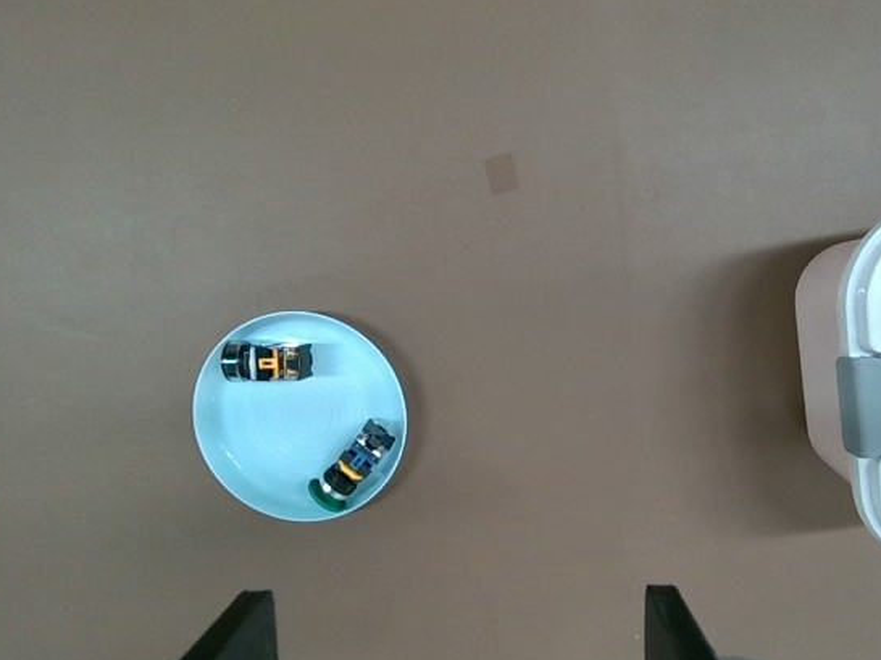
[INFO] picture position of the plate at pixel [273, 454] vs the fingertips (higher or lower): Higher
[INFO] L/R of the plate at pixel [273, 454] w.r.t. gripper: Left
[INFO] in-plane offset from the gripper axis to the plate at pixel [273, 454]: 0.195 m to the left, 0.052 m down
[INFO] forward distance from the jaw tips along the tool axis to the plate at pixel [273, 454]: 0.385 m
